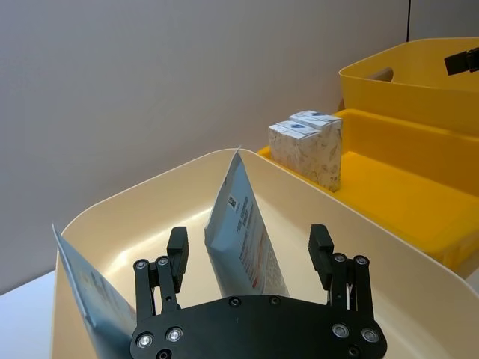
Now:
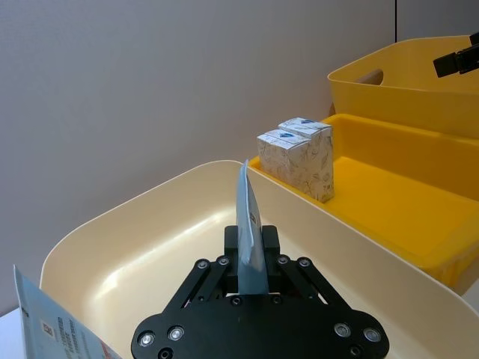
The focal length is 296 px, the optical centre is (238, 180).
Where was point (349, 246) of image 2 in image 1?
[355, 232]
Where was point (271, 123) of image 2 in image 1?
[281, 115]
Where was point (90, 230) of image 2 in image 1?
[103, 210]
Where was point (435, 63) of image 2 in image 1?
[446, 61]
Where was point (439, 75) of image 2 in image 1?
[450, 73]
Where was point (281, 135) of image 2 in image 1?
[292, 126]
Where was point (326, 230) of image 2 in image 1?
[333, 217]
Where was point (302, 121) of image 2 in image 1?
[313, 113]
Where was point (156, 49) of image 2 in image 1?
[175, 37]
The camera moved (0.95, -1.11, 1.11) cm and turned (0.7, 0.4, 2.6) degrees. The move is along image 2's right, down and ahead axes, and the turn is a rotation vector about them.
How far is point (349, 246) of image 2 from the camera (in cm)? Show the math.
In image 1: (355, 232)
Lens distortion: small
With the camera's turn undone = (355, 232) rotated by (-0.7, -0.4, -2.6) degrees = (355, 230)
Parallax in y = 230 - 246 = -16 px
Pixels from centre = 230 - 180 = 50 px
Depth = (focal length * move down - pixels from centre * move ahead) / parallax = (296 * (-1.11) - 50 * 1.11) / (-16) = (-328.56 - 55.5) / (-16) = -384.06 / (-16) = 24.0 cm
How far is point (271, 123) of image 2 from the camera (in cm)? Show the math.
In image 1: (281, 115)
Lens distortion: small
With the camera's turn undone = (281, 115) rotated by (-0.7, -0.4, -2.6) degrees = (276, 117)
Parallax in y = 117 - 123 = -6 px, too small to triangulate
Depth ~ 45.3 cm
